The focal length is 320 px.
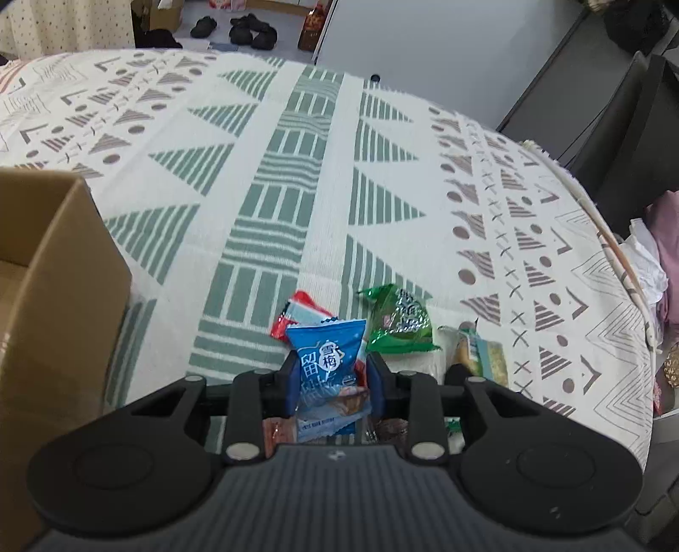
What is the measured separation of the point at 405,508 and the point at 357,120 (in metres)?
0.344

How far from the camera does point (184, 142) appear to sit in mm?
237

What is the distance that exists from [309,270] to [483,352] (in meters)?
0.128

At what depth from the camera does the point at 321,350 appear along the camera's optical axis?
0.140 m

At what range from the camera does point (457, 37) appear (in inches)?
35.86

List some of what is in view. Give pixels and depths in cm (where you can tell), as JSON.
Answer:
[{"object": "green packet", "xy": [401, 320], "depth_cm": 18.0}, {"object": "red packet", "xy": [296, 312], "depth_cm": 18.3}, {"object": "patterned tablecloth", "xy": [263, 140], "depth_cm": 26.2}, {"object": "clear biscuit packet", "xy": [484, 356]}, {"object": "open cardboard box", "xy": [63, 271]}, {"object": "blue snack packet", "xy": [326, 352], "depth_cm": 14.0}]

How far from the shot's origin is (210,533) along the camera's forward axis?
3.6 centimetres

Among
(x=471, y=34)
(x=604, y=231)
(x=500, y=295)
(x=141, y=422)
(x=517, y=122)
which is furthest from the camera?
(x=517, y=122)

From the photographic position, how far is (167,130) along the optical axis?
0.240 meters

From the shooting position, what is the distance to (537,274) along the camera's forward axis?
273 millimetres

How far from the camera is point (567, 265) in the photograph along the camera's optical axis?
29.5 cm

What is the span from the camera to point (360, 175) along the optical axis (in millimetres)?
267

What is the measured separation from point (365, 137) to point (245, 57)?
0.222 metres

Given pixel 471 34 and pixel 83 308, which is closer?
pixel 83 308

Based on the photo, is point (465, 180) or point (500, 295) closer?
point (500, 295)

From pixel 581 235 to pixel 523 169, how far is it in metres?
0.126

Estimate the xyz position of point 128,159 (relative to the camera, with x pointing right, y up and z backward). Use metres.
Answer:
(-0.176, 0.106, -0.211)

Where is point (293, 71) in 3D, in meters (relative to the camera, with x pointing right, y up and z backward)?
(-0.054, 0.271, -0.337)
